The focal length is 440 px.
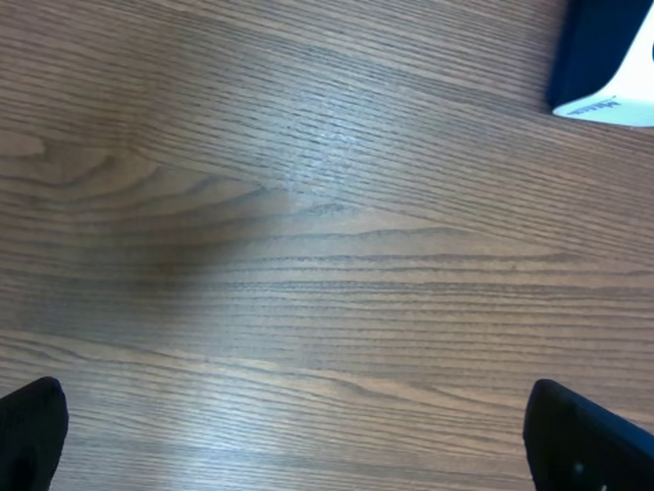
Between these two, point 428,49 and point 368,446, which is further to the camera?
point 368,446

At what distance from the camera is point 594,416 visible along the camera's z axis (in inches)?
3.13

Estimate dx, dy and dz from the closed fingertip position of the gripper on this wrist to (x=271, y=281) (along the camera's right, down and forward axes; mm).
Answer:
(-29, -9, 205)

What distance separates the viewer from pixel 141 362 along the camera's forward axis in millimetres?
290

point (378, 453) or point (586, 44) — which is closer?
point (586, 44)

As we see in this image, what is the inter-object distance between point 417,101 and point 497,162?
0.242ft

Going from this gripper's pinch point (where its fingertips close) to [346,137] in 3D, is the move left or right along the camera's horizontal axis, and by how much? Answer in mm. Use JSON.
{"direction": "right", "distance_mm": 21}

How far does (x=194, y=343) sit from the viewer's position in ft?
0.972

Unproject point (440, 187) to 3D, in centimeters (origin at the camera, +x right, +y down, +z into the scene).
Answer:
(7.8, -4.0, 31.3)

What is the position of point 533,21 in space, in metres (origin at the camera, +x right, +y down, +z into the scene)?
(0.135, -0.148, 0.302)

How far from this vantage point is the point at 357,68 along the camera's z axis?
28.2 cm

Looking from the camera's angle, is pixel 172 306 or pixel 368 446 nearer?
pixel 172 306

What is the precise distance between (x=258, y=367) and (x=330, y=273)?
85 millimetres

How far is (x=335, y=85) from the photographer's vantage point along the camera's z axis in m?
0.281

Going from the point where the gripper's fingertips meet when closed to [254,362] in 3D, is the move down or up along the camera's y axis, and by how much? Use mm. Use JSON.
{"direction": "down", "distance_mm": 48}

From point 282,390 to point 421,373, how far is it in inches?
4.21

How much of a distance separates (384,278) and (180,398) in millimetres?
167

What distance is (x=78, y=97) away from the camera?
24.7cm

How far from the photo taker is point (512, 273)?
0.341 m

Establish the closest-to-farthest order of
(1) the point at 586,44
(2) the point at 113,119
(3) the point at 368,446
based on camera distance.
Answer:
(2) the point at 113,119
(1) the point at 586,44
(3) the point at 368,446

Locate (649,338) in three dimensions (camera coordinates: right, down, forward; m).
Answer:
(0.265, 0.077, 0.385)

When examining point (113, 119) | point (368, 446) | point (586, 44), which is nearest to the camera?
point (113, 119)

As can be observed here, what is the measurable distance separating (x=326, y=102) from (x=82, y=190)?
0.528 feet

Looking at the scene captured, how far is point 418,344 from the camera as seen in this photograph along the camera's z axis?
337mm

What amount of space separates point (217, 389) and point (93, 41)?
23.6 centimetres

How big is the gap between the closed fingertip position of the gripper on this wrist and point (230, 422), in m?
0.248

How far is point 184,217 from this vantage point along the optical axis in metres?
0.277
